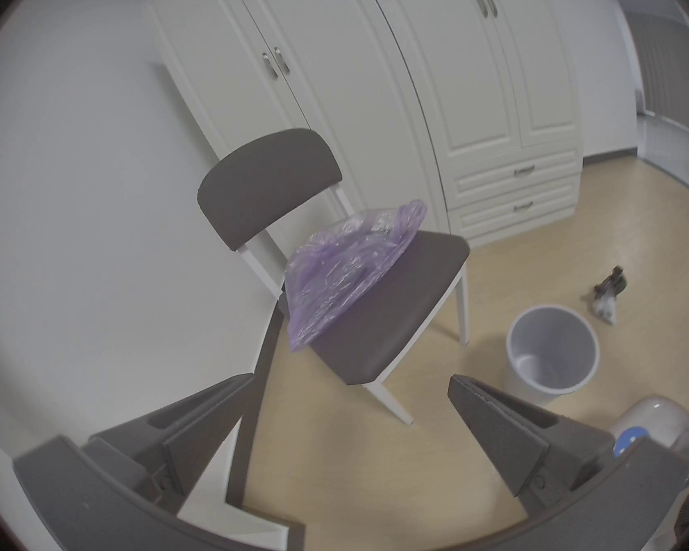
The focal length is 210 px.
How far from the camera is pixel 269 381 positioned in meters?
0.914

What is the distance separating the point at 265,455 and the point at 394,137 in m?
1.296

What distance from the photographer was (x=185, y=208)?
770 millimetres

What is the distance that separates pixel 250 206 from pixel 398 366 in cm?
70.1

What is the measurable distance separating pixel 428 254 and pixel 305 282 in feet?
0.872

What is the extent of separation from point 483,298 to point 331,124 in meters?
0.890

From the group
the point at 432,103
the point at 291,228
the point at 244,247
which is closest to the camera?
the point at 244,247

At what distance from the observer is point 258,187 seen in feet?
1.567

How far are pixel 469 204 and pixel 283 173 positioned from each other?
780 mm

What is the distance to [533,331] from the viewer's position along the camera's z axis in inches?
17.62

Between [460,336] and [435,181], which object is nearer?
[460,336]

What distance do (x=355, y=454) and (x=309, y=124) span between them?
1.131 meters

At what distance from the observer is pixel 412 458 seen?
0.479m

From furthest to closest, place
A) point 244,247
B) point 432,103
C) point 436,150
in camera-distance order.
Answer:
point 436,150 → point 432,103 → point 244,247

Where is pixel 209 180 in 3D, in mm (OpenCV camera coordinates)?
(-313, -219, 417)

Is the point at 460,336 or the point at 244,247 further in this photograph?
the point at 460,336

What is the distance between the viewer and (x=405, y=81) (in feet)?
1.802

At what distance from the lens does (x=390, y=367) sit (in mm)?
371

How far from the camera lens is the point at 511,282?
2.438ft

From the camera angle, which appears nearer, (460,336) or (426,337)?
(460,336)

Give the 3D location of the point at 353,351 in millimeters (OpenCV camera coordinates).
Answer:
(15, 124, 336)

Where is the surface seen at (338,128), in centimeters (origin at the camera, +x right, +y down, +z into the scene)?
(-2.3, -53.2, 67.3)

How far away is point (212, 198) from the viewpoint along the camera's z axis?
426mm
